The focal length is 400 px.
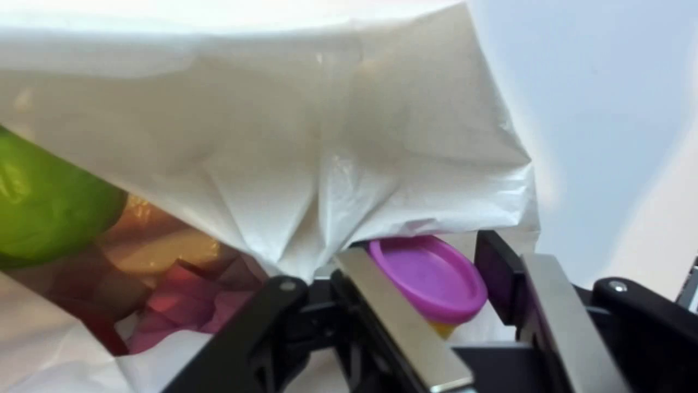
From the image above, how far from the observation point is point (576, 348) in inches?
3.32

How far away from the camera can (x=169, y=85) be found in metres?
0.15

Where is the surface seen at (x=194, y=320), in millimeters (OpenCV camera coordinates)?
(-86, 68, 223)

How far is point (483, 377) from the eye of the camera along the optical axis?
78 millimetres

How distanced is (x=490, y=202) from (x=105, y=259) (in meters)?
0.21

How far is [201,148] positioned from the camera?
0.529 feet

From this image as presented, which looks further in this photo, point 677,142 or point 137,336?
point 677,142

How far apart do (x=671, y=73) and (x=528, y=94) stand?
0.09m

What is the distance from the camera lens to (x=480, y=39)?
0.23 metres

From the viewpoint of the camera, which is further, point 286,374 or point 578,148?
point 578,148

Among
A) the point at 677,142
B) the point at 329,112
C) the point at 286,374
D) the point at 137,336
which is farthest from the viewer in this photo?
the point at 677,142

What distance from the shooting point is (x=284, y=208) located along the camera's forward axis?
0.16m

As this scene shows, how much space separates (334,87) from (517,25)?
5.23 inches

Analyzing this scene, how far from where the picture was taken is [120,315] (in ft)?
0.77

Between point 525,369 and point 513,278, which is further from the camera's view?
point 513,278

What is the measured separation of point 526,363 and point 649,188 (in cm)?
23.9

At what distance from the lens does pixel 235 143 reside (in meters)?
0.16

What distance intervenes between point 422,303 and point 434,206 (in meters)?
0.04

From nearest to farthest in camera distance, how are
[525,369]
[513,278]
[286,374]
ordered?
[525,369] → [286,374] → [513,278]

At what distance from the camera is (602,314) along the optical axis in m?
0.10

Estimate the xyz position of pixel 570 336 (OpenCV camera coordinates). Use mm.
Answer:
(49, 31, 89)

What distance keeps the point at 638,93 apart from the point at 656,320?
0.647 ft

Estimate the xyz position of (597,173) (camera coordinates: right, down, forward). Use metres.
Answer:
(0.158, -0.016, 0.256)
